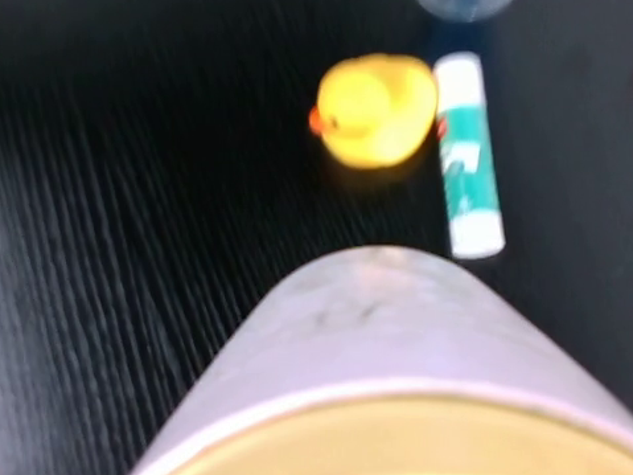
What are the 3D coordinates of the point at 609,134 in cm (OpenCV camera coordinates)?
(11.8, -4.1, 33.0)

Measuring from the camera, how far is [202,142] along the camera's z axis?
34.0cm

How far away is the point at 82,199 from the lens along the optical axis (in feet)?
1.107

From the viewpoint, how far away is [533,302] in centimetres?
31.0

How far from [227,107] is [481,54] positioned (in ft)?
0.357

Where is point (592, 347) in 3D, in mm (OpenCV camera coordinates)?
(103, 41, 302)

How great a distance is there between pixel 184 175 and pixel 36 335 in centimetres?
9.0

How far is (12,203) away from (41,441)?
0.336 ft

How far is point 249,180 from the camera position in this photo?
333mm

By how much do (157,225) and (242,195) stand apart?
0.037 m

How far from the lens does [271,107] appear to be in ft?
1.118

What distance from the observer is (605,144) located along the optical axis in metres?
0.329

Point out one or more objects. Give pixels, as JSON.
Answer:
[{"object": "pink cup", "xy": [379, 338]}]

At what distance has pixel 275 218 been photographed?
1.074 feet

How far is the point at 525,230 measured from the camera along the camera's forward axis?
32.0 cm
